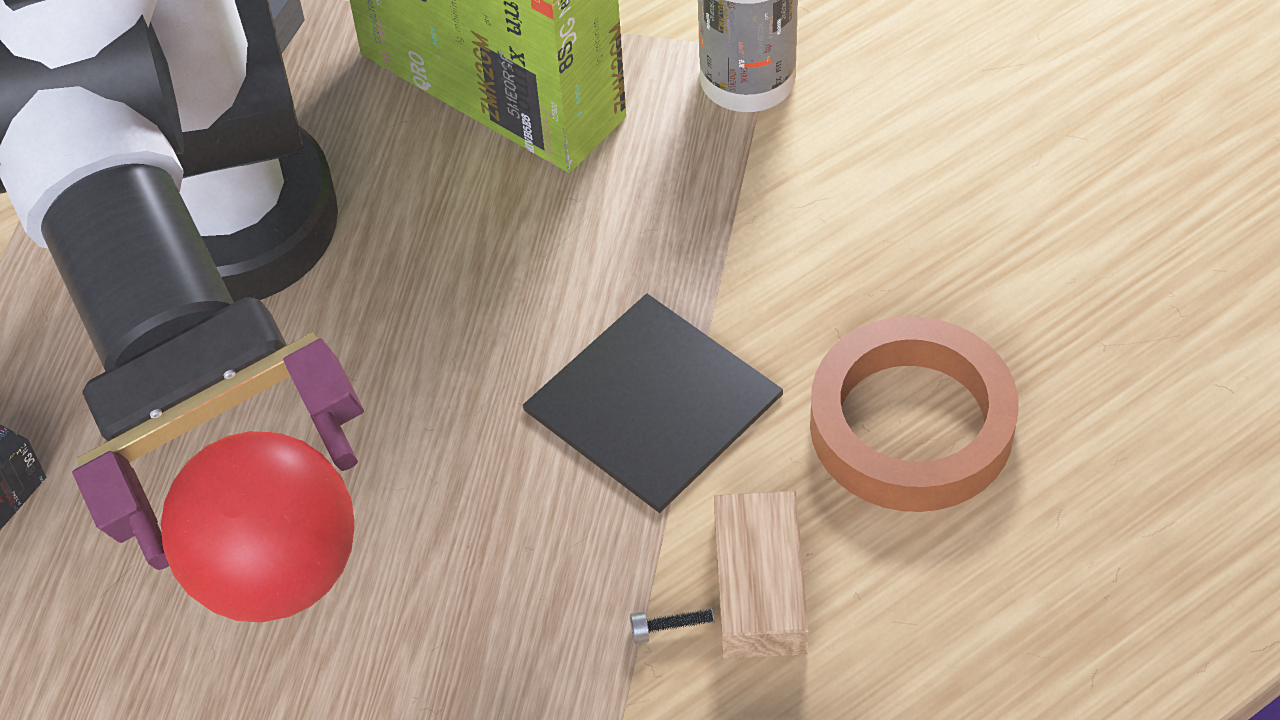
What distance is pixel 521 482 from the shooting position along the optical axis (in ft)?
3.722

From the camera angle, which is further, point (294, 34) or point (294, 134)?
point (294, 34)

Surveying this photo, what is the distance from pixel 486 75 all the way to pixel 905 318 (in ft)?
0.910

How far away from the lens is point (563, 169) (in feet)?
4.114

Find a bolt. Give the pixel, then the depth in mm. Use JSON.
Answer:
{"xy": [666, 623], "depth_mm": 1071}

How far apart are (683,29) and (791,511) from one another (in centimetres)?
36.0

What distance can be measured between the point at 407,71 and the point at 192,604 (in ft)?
1.181

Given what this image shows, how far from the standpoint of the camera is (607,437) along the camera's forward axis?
114.2 cm

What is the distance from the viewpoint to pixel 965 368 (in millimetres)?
1146

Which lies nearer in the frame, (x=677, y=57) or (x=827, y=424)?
(x=827, y=424)

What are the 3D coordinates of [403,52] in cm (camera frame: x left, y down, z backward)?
(13.8, -17.9, -127.8)

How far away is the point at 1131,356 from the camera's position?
3.823 feet

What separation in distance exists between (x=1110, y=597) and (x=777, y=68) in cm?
36.5

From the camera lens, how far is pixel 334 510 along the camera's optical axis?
2.848ft

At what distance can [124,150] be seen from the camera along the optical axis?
3.021 feet

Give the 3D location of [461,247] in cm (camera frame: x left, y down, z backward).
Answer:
(10.0, -6.3, -122.6)

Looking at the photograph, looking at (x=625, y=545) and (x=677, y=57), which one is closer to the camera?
(x=625, y=545)

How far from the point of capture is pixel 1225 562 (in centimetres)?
109.1

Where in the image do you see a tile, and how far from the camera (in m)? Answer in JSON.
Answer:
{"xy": [653, 401], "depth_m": 1.154}
